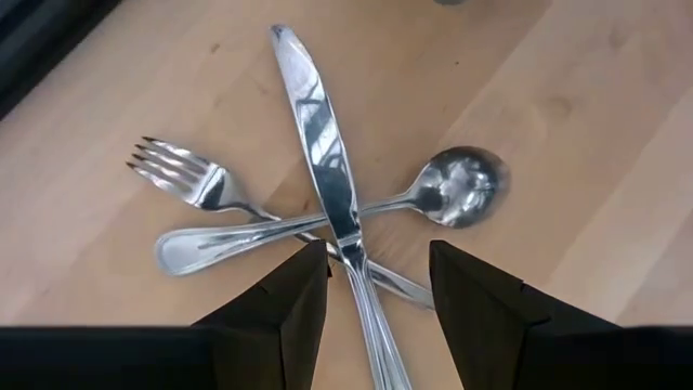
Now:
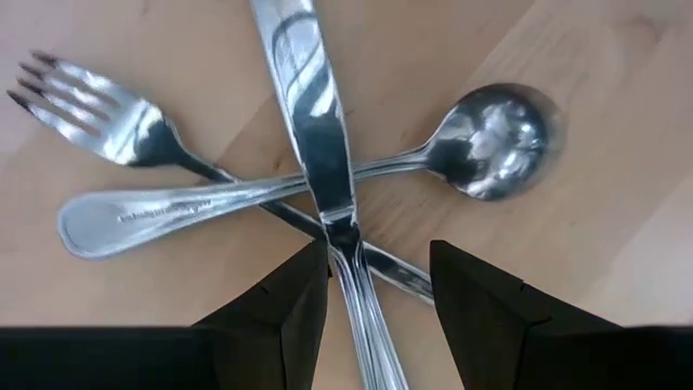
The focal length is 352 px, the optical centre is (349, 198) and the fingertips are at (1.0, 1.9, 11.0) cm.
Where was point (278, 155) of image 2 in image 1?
[306, 200]
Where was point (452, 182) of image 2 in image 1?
[429, 216]
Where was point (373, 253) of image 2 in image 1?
[375, 268]
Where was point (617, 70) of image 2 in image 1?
[543, 135]
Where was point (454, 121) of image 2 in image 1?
[428, 173]
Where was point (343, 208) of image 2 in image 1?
[353, 235]
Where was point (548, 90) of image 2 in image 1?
[494, 150]
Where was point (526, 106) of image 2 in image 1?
[480, 161]
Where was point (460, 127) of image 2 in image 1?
[433, 177]
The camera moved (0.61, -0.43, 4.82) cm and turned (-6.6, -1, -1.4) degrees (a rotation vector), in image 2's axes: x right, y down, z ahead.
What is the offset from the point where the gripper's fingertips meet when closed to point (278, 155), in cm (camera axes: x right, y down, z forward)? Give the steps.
In image 1: (306, 200)
Lens distortion: small
Without the rotation = (306, 200) rotated by (6.6, 1, 1.4) degrees = (312, 158)
Parallax in x = 312 - 278 = 34 px
Pixels from centre = 312 - 349 = -37 px
Depth = (focal length * move right - pixels from centre * move ahead) / parallax = (352 * 0.61 - (-37) * 4.82) / 34 = (214.72 - (-178.34)) / 34 = 393.06 / 34 = 11.6 cm
Right of the camera = (x - centre x) * depth / focal length = (278 - 349) * 11.6 / 352 = -2.3 cm
Down from the camera = (y - centre y) * depth / focal length = (155 - 198) * 11.6 / 352 = -1.4 cm
From the fingertips = (right, down, depth) - fingertips = (-2.3, -1.4, 11.6) - (1.0, 1.9, 11.0) = (-3.3, -3.3, 0.6) cm
Between the fingers? no
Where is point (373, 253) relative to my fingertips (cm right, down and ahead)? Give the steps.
In image 1: (375, 268)
Lens distortion: small
Without the rotation = (375, 268) rotated by (6.6, 1, 1.4) degrees = (380, 227)
Parallax in y = 227 - 253 = -26 px
Pixels from centre = 227 - 198 = 29 px
Depth = (focal length * move down - pixels from centre * move ahead) / parallax = (352 * (-0.43) - 29 * 4.82) / (-26) = (-151.36 - 139.78) / (-26) = -291.14 / (-26) = 11.2 cm
Right of the camera = (x - centre x) * depth / focal length = (373 - 349) * 11.2 / 352 = 0.8 cm
Down from the camera = (y - centre y) * depth / focal length = (253 - 198) * 11.2 / 352 = 1.8 cm
From the fingertips = (right, down, depth) - fingertips = (0.8, 1.8, 11.2) - (1.0, 1.9, 11.0) = (-0.2, -0.1, 0.2) cm
Between the fingers? yes
